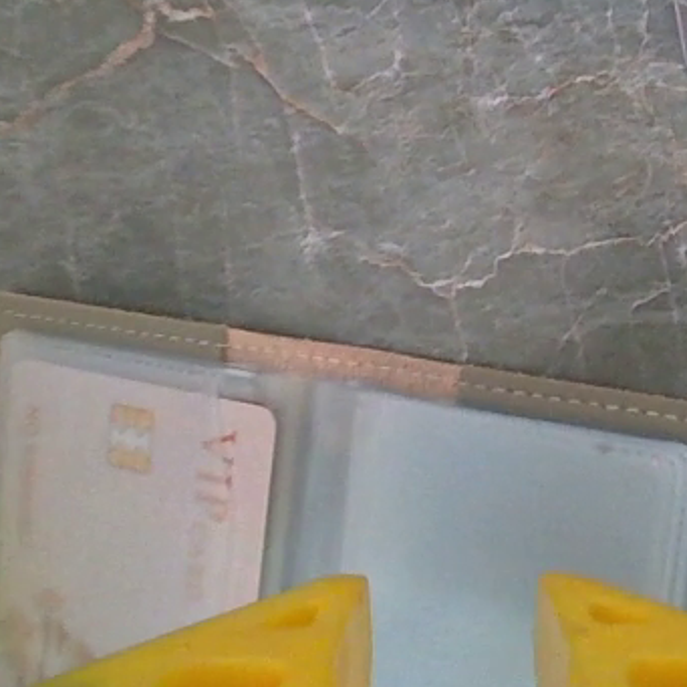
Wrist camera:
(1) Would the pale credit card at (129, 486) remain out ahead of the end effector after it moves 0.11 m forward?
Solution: no
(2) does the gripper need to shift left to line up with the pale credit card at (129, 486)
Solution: yes
